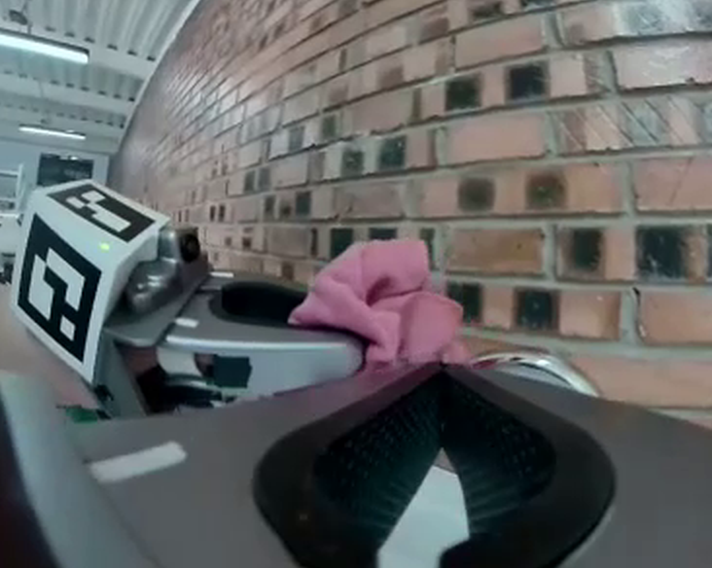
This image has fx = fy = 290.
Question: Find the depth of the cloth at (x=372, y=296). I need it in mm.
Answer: I'd estimate 172 mm.

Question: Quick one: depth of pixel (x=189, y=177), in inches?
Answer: That's 38.4 in.

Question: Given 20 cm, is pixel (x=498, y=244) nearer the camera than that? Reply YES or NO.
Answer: NO

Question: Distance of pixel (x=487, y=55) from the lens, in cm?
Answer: I'd say 24.4 cm.

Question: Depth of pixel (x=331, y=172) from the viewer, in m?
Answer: Looks like 0.440 m.

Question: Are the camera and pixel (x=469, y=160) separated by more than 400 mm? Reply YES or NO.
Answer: NO

